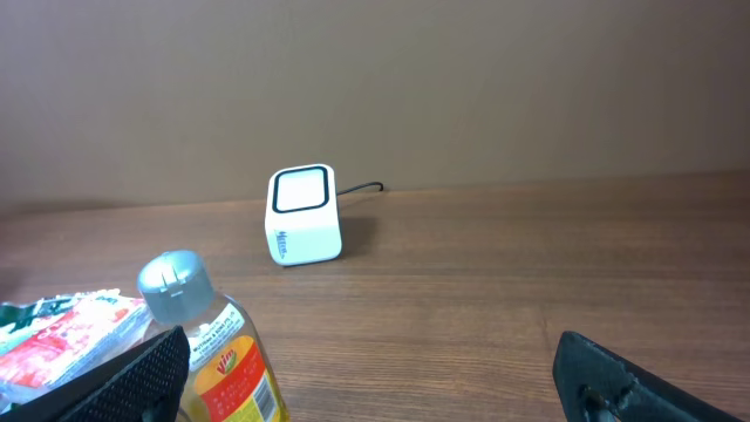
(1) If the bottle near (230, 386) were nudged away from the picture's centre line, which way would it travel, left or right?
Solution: Left
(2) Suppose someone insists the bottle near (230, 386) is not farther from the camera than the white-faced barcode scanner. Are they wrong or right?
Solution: Right
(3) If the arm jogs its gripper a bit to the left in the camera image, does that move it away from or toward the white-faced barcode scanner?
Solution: Toward
